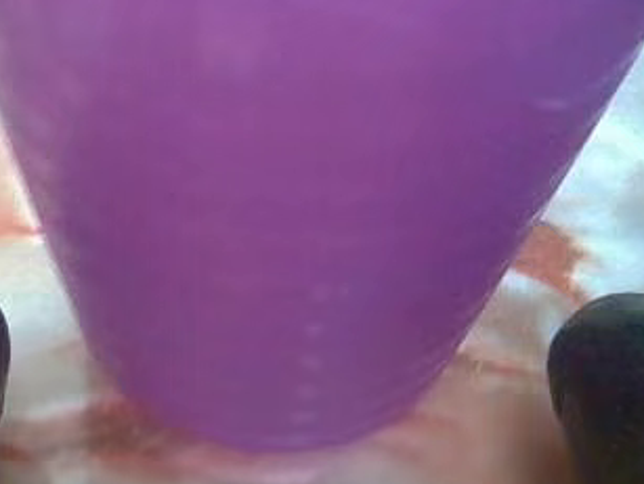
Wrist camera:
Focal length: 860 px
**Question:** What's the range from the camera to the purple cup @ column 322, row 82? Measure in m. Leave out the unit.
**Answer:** 0.065

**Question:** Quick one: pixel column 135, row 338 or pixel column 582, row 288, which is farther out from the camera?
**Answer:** pixel column 582, row 288

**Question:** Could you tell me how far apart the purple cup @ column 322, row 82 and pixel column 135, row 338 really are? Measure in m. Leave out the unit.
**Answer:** 0.048

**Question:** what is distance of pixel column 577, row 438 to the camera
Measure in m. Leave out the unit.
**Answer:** 0.094

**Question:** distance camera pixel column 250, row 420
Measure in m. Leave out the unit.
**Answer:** 0.106

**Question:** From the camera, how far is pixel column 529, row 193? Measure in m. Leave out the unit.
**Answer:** 0.098

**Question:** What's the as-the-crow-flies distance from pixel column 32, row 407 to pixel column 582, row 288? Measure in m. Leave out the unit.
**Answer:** 0.086

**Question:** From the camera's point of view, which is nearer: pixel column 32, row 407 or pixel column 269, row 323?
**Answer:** pixel column 269, row 323

